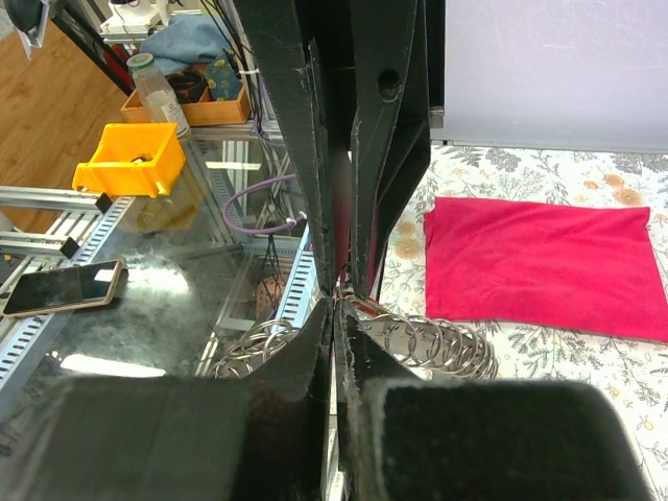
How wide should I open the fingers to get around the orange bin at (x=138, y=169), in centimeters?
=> I'd say 16.7cm.
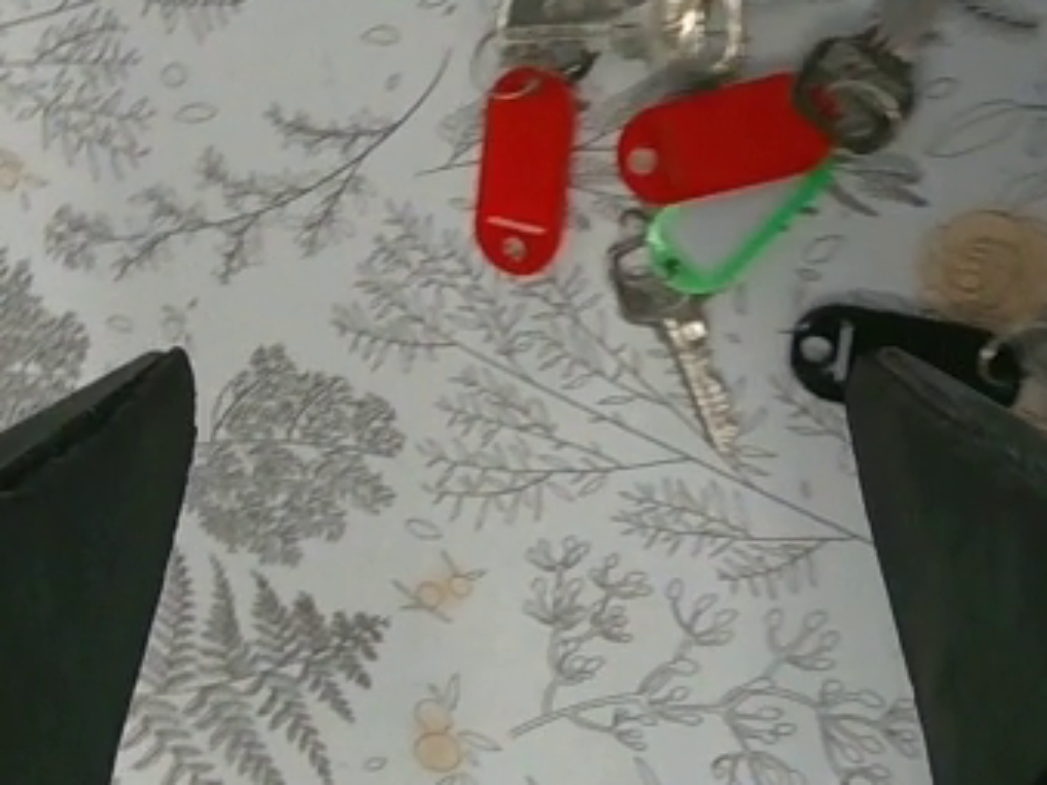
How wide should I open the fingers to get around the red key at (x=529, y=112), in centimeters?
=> I'd say 2.0cm.
